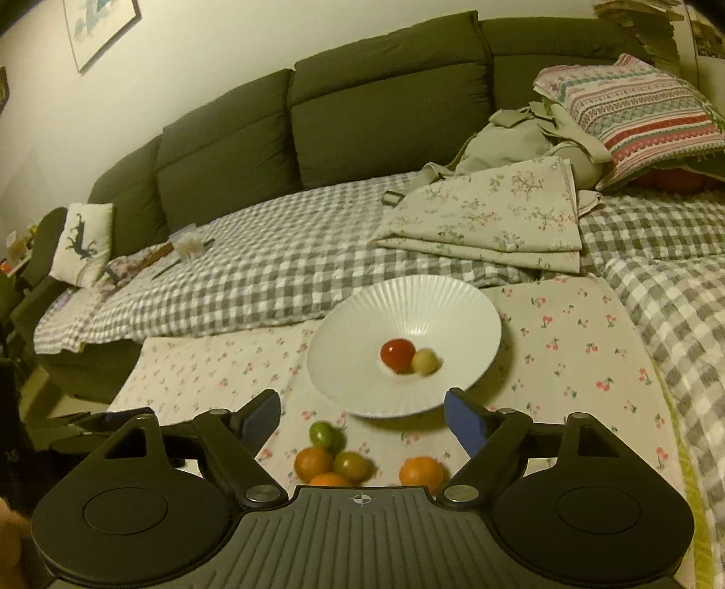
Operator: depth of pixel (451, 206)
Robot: about 52.9 cm
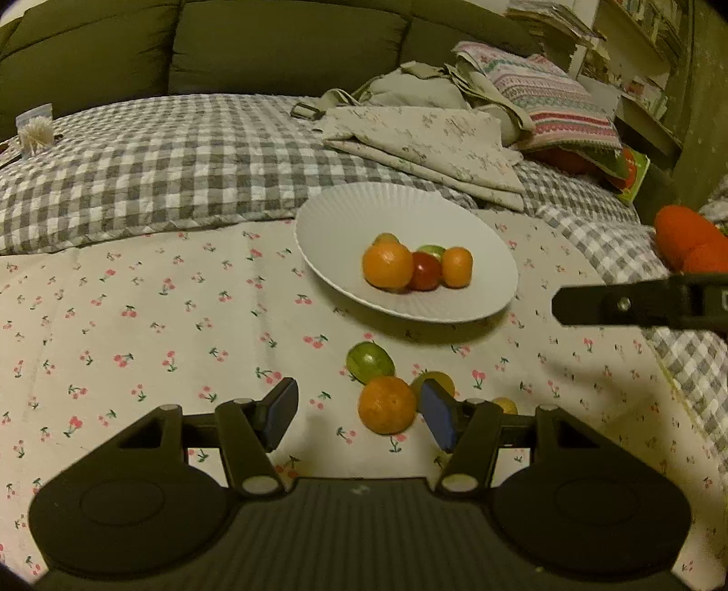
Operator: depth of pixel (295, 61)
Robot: about 63.3 cm
